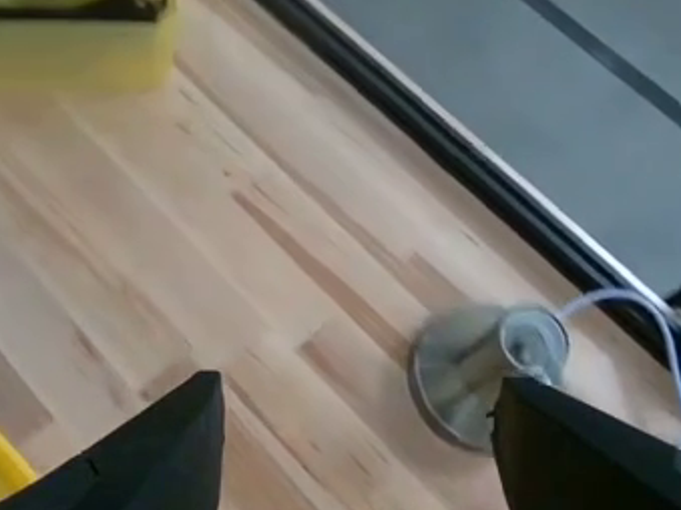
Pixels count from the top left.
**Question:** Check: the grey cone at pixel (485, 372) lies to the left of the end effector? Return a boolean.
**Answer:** False

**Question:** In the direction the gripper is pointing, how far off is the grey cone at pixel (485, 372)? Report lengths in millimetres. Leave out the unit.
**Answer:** 250

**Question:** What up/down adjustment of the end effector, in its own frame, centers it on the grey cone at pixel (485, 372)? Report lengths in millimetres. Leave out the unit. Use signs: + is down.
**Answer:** 129

